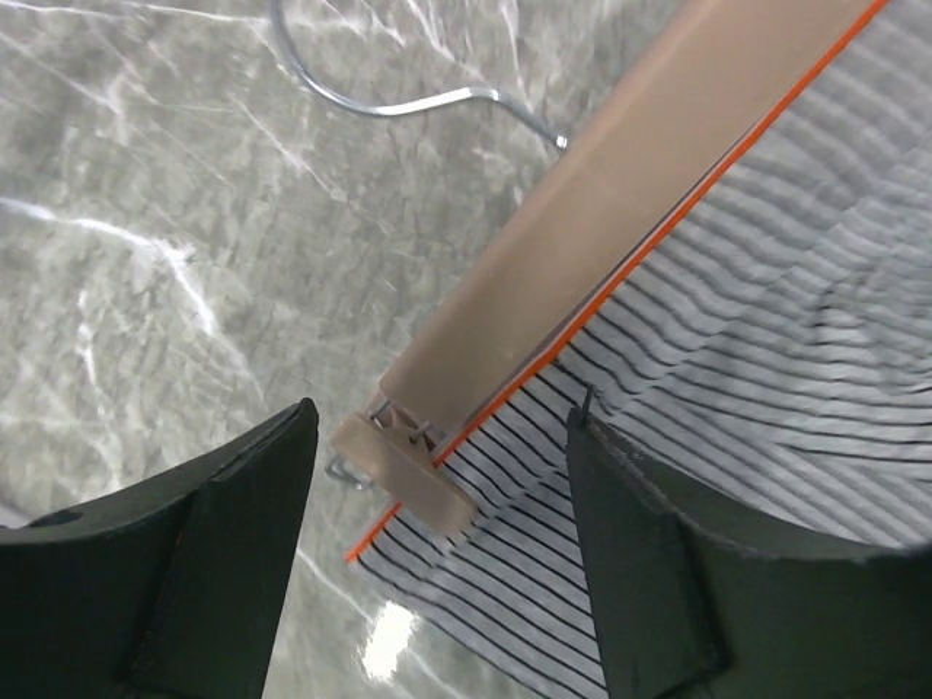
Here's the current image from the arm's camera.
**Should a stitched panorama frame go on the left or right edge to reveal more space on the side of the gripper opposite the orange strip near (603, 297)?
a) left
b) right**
a

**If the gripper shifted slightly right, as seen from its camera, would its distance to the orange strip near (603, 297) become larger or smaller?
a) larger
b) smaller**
b

